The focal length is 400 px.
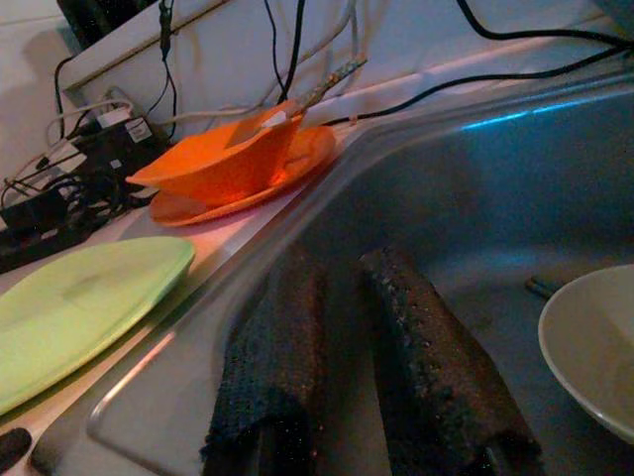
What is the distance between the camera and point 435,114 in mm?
399

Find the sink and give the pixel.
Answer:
(475, 188)

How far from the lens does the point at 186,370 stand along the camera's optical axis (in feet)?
0.64

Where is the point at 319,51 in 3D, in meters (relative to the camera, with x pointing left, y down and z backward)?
(-0.004, -0.221, -0.474)

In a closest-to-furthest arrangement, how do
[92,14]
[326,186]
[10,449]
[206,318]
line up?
[10,449], [206,318], [326,186], [92,14]

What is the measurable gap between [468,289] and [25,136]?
2.584 feet

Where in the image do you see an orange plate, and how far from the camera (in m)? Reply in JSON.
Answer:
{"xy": [213, 203], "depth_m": 0.387}

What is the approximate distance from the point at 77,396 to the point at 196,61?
1.644 feet

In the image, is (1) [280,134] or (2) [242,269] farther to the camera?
(1) [280,134]

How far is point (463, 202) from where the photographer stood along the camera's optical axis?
0.38 meters

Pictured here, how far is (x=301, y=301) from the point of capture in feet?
0.24

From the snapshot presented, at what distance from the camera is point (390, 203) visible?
0.38 m

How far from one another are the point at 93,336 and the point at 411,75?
405 mm

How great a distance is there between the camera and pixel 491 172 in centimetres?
36.5

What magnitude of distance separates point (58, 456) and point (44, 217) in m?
0.42

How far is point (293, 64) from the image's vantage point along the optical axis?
448 millimetres

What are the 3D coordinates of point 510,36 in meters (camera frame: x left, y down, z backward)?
(-0.170, -0.173, -0.343)

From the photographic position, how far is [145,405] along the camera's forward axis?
183 millimetres

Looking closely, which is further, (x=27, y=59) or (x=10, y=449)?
(x=27, y=59)
